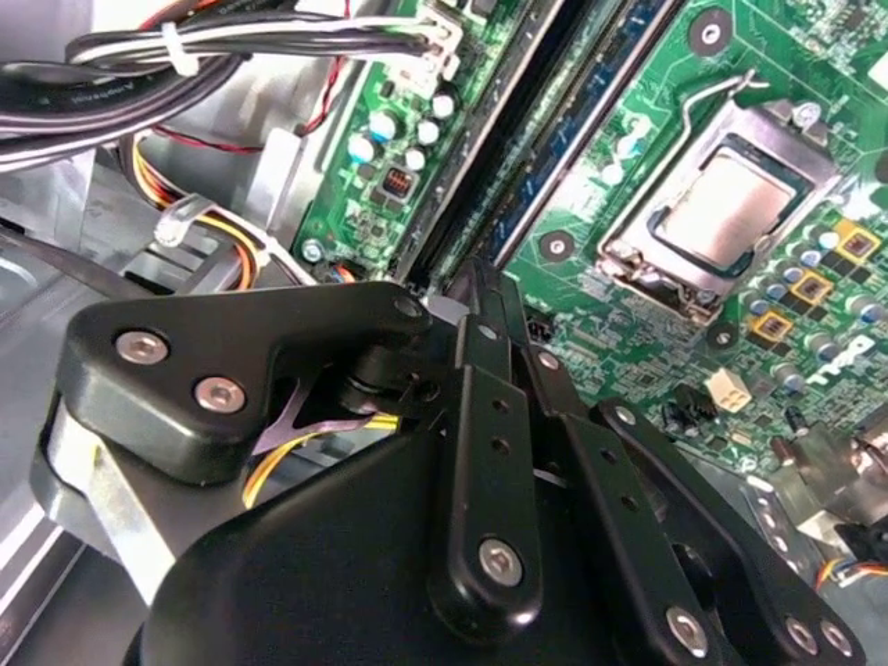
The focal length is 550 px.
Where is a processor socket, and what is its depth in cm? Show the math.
Location: (731, 190)
Edges: (660, 304), (787, 102)
Span in pixels = √((787 - 660)² + (304 - 102)²) = 239 px
True span ≈ 7.2 cm
Depth = focal length × true span / span in pixels = 550 × 7.2 / 239 = 16.6 cm
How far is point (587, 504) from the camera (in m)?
0.086
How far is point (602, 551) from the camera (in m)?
0.078
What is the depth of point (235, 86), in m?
0.180
